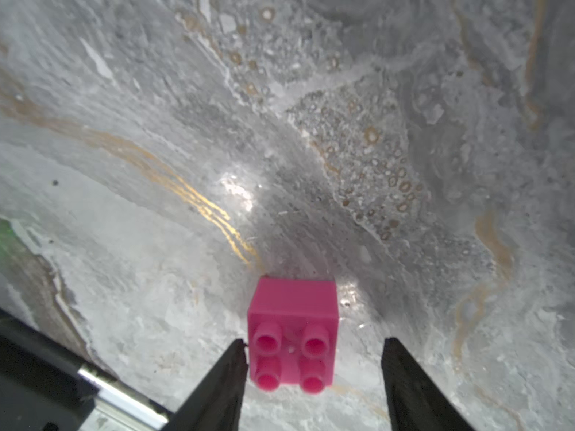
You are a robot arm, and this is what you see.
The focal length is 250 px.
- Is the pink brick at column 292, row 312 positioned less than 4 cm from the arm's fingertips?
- yes
